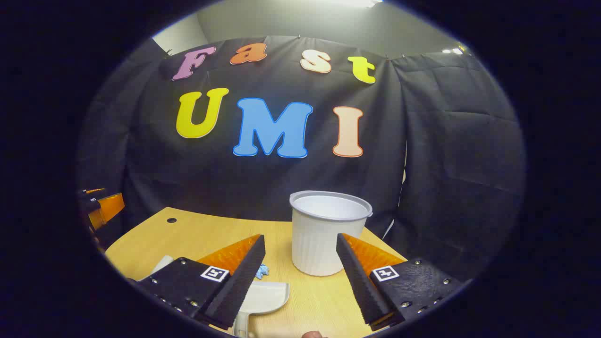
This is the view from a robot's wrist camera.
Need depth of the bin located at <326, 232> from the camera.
Close to 28.8 centimetres.
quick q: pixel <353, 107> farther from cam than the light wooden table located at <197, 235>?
yes
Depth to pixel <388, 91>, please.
I'd say 65.1 centimetres.
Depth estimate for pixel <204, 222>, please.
51.5 centimetres from the camera.
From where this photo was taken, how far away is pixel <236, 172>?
Pixel <236, 172> sits about 60.9 centimetres away.
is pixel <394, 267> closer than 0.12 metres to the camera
yes
